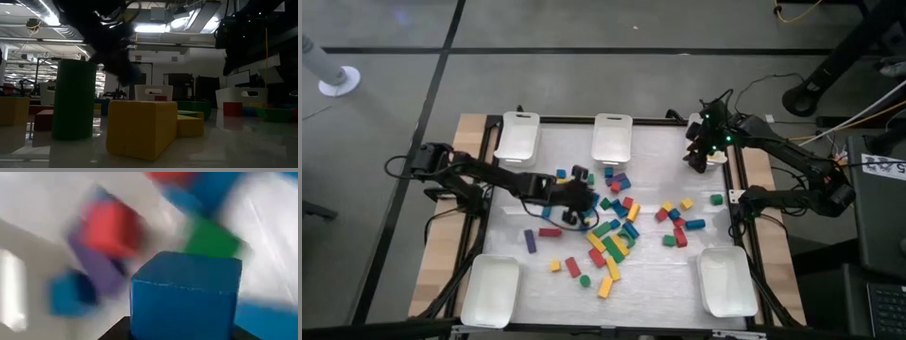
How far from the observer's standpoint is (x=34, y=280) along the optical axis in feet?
0.732

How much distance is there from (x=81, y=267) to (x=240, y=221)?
5.81 inches

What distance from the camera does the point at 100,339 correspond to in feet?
0.272

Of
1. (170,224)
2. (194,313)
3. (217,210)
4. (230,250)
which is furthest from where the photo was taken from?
(170,224)

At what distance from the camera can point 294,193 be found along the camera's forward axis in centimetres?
18.1

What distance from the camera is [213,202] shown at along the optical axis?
0.641ft

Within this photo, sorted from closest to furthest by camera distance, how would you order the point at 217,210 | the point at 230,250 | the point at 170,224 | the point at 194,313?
the point at 194,313 < the point at 230,250 < the point at 217,210 < the point at 170,224

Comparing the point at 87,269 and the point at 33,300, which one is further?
the point at 87,269

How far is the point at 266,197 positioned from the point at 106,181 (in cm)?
15.0

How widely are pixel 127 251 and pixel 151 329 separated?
0.116 metres

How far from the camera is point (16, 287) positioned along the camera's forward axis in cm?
20.8

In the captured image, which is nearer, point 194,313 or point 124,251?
point 194,313

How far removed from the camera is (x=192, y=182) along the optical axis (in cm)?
20.2

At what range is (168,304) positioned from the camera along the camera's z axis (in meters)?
0.077

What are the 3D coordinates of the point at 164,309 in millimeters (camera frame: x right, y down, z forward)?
(4, 15, 78)

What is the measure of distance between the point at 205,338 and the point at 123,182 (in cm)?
21.1

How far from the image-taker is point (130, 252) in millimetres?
194

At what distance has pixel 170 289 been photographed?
0.249 ft

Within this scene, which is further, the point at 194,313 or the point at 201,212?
the point at 201,212

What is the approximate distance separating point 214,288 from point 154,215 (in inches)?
6.52

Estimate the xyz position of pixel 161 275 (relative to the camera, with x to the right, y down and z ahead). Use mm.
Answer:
(3, 6, 82)

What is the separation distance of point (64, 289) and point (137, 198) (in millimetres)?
98

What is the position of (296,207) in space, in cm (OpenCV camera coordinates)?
(9.0, -2.9, 17.8)
